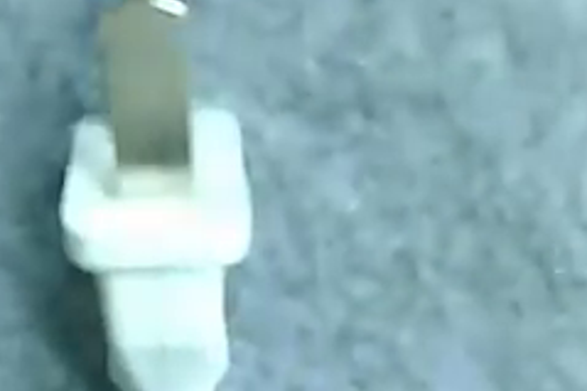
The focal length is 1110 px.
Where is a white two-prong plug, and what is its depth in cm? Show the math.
Pixel: (155, 202)
Endpoints: (67, 247), (249, 247)
Size in the image = 249 − 67 = 182 px
Real size ≈ 1.4 cm
Depth = focal length × real size / size in the image = 1110 × 1.4 / 182 = 8.5 cm
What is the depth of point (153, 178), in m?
0.09
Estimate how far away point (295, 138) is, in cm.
10.1
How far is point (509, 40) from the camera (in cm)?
9.9
